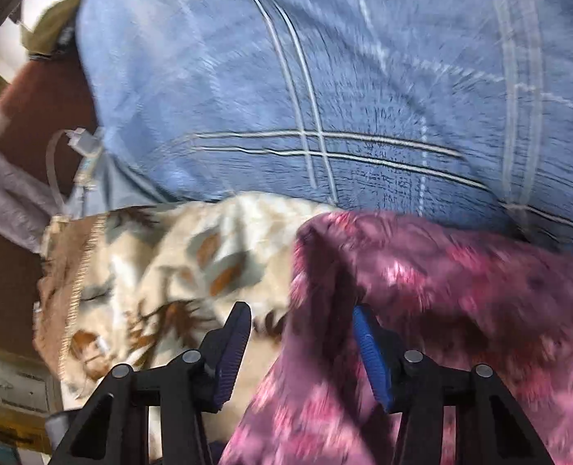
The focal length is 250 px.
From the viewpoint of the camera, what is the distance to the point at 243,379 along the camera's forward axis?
209 millimetres

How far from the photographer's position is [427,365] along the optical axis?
6.3 cm

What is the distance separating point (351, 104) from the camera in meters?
0.156

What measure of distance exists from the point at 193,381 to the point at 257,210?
0.209m

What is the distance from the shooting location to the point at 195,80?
8.60 inches

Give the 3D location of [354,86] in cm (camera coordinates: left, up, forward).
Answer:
(-4.4, 9.8, 14.5)

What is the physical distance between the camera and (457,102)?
109mm

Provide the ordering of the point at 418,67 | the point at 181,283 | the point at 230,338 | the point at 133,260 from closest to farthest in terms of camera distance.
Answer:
the point at 230,338
the point at 418,67
the point at 181,283
the point at 133,260

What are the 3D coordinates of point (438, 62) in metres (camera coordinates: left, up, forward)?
(-0.084, 0.098, 0.100)

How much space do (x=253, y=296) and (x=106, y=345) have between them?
0.983 ft

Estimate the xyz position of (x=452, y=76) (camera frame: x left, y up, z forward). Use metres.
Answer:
(-0.092, 0.091, 0.100)

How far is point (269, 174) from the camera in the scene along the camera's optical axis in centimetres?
25.9

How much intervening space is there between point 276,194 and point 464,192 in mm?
180

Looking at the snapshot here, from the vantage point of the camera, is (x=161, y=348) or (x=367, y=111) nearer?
(x=367, y=111)

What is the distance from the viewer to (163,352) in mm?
231

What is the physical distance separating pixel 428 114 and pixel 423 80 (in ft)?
0.074

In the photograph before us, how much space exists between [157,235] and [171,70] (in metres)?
0.222

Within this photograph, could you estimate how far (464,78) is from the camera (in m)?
0.096

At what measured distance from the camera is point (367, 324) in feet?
0.306

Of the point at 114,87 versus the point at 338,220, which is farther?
the point at 114,87

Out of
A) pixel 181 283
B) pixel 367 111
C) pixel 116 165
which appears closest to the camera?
pixel 367 111

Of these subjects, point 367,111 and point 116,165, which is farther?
point 116,165

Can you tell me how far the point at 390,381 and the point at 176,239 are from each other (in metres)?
0.292
